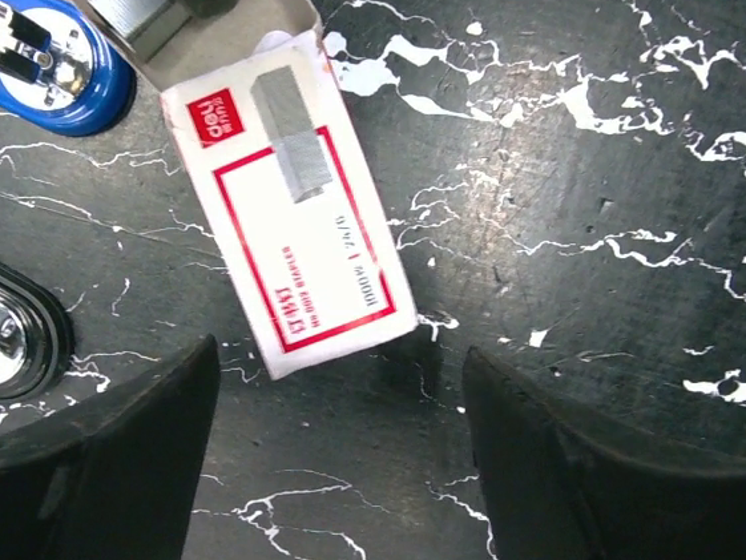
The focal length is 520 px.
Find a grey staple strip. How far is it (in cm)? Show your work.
Pixel: (275, 92)
Opposite edges: (268, 72), (316, 194)
Size in the image = sqrt((316 - 268)**2 + (194 - 72)**2) = 131 px
True size ~ 2.8 cm
Distance = focal length * true size / size in the image = 520 * 2.8 / 131 = 11.1 cm
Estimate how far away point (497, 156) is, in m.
0.163
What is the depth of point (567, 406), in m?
0.098
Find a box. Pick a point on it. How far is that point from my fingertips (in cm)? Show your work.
Where the fingertips would meet: at (337, 358), depth ~ 14.9 cm
Box: at (257, 121), depth ~ 11.1 cm
Ahead = object depth - fingertip depth = 11.1 - 14.9 = -3.8 cm
Right of the fingertips ~ -1.7 cm
Down from the fingertips ~ -5.5 cm
Distance = sqrt(ahead**2 + right**2 + down**2) = sqrt((-3.8)**2 + (-1.7)**2 + (-5.5)**2) = 6.9 cm
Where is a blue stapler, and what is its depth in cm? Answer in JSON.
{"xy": [5, 41], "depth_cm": 13.0}
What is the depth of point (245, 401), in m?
0.175
